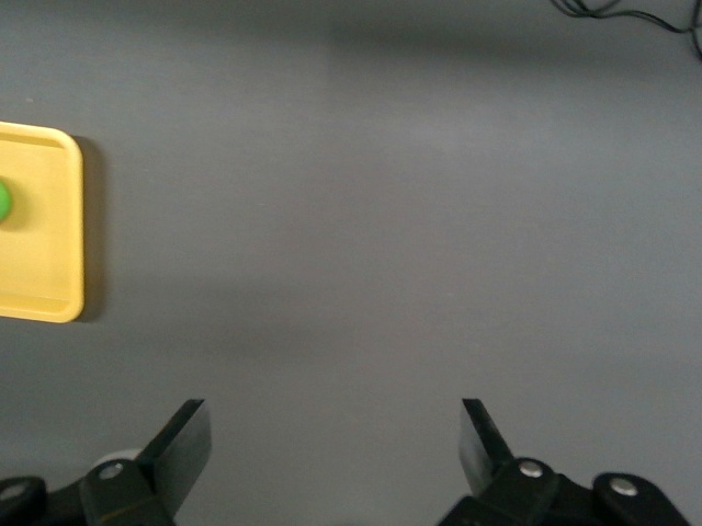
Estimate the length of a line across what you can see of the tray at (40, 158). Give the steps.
Actual size ≈ 26.3 cm
Edge pixels: (41, 127), (41, 320)
Size in pixels = 320 − 127 = 193 px
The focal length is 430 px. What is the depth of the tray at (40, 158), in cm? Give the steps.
Depth = focal length × actual size ÷ size in pixels = 430 × 26.3 ÷ 193 = 58.6 cm
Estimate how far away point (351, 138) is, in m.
0.558
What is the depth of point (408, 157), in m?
0.563
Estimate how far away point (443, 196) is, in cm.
57.3
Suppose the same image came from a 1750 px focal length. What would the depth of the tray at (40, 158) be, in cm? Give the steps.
Depth = focal length × actual size ÷ size in pixels = 1750 × 26.3 ÷ 193 = 238.5 cm
